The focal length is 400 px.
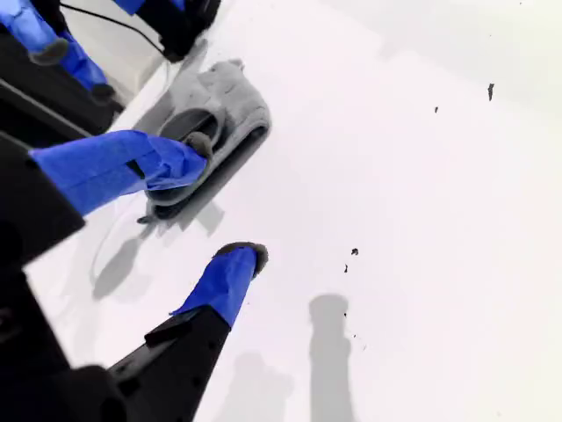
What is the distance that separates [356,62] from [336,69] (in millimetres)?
15

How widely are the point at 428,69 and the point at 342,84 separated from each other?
0.056 m

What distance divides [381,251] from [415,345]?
0.132 ft

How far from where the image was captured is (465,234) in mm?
144

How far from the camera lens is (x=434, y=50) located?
0.193m

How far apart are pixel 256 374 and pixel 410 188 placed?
0.359ft

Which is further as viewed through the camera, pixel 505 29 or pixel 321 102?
pixel 321 102

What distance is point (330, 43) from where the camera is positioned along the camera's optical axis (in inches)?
10.32

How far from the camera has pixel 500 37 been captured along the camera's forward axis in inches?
6.65

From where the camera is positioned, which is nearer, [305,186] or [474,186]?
[474,186]

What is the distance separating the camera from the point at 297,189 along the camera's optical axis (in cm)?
22.2

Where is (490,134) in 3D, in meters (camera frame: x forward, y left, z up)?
(0.153, -0.079, 0.029)

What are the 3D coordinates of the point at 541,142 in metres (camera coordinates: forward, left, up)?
(0.138, -0.089, 0.023)

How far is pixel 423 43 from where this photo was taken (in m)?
0.200

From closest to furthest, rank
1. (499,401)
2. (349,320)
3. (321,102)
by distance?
(499,401), (349,320), (321,102)

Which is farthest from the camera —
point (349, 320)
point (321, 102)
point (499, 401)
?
point (321, 102)

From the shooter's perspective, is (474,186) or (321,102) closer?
(474,186)

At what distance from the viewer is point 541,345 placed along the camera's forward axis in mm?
116

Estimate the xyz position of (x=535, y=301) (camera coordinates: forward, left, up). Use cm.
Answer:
(12.1, -7.6, -2.8)

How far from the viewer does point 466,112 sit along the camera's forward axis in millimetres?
165

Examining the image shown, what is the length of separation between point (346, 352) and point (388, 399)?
2.4 cm

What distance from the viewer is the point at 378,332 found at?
0.150 meters

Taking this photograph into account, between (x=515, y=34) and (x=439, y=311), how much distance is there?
0.118 m
